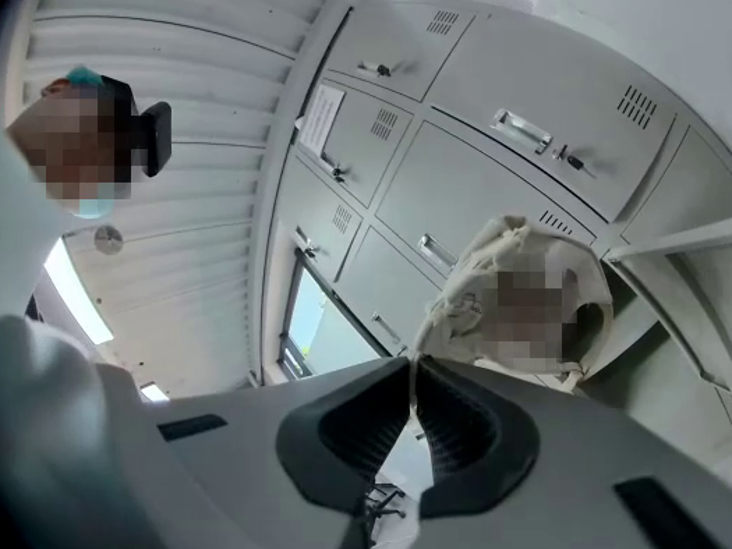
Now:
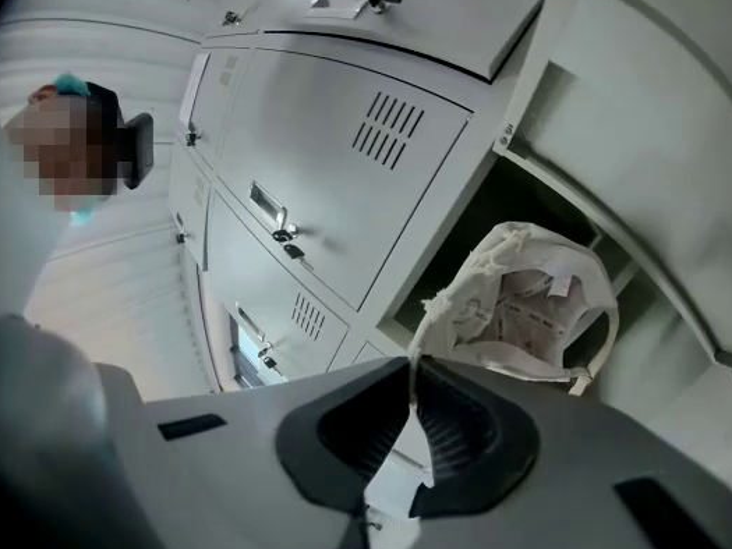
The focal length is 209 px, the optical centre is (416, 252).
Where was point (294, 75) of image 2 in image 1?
[478, 170]
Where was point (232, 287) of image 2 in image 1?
[373, 301]
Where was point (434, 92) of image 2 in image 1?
[579, 221]
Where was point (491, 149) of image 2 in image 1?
[600, 257]
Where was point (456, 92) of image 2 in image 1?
[590, 225]
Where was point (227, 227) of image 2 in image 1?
[384, 258]
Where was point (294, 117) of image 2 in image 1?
[479, 203]
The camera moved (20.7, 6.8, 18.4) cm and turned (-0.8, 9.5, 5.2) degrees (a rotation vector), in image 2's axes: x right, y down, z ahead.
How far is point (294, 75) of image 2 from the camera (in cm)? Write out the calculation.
Match in image 1: (478, 170)
Lens distortion: too large to triangulate
Depth ≈ 21.1 cm
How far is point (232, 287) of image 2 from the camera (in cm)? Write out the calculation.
Match in image 1: (373, 301)
Lens distortion: too large to triangulate
Depth ≈ 38.1 cm
